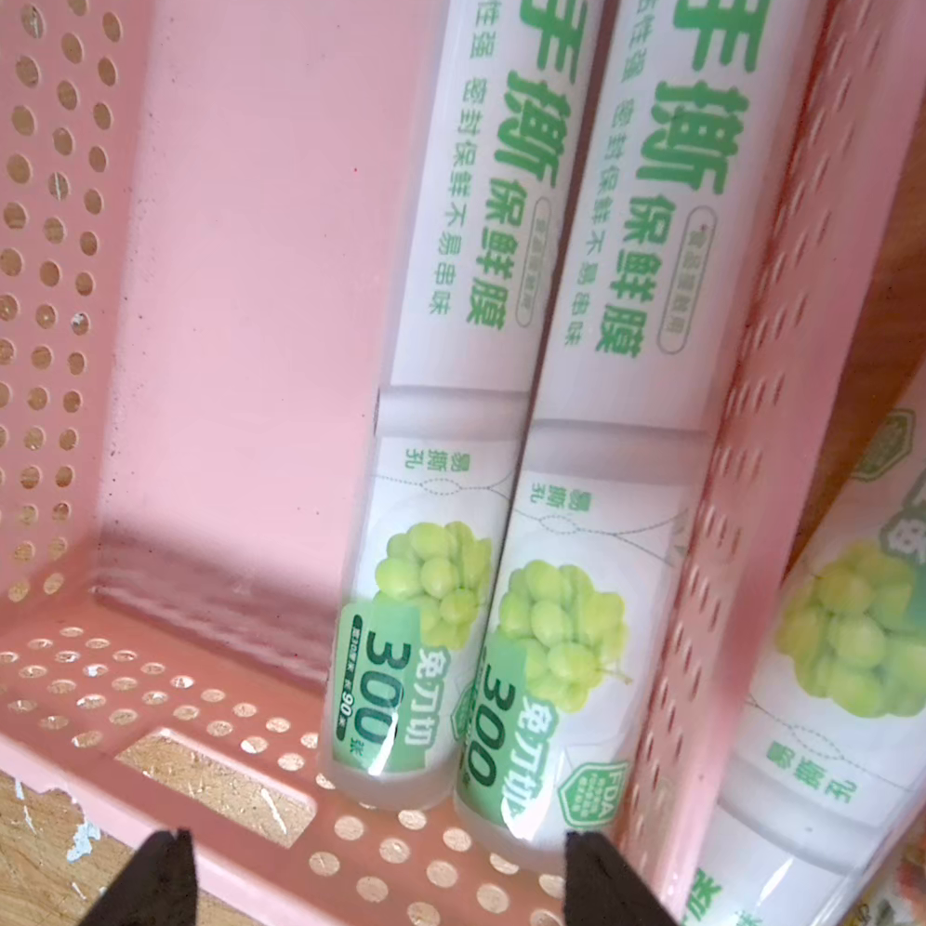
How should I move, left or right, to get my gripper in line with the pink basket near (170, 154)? left
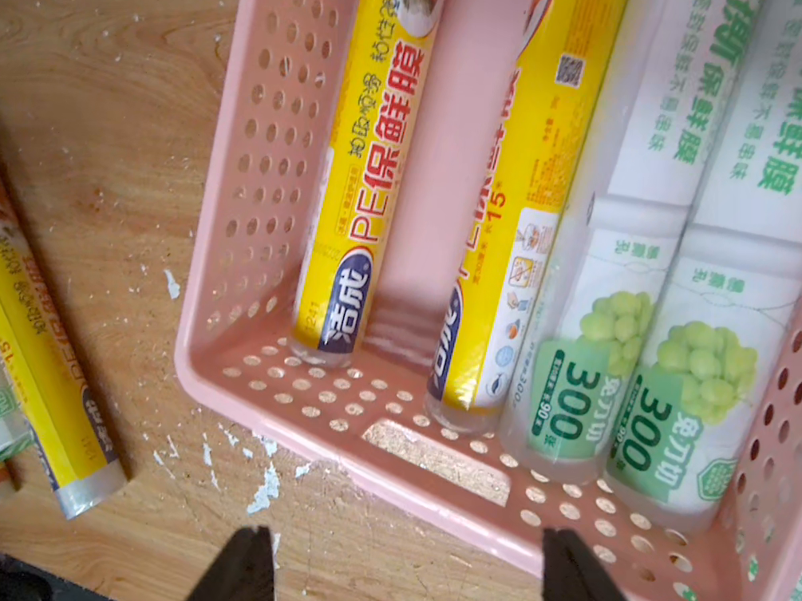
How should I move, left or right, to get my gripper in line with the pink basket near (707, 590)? right
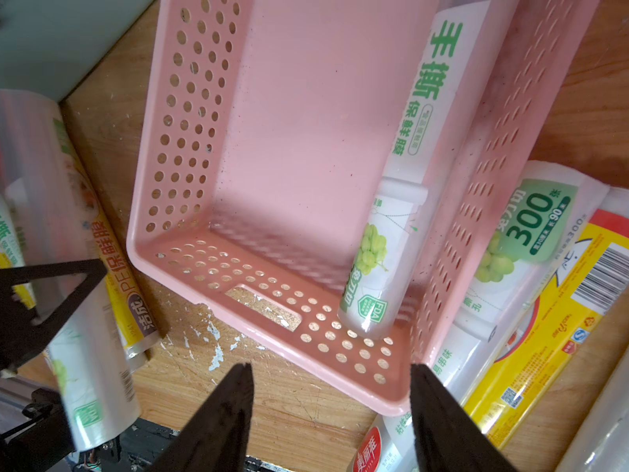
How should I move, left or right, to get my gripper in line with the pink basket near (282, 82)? left
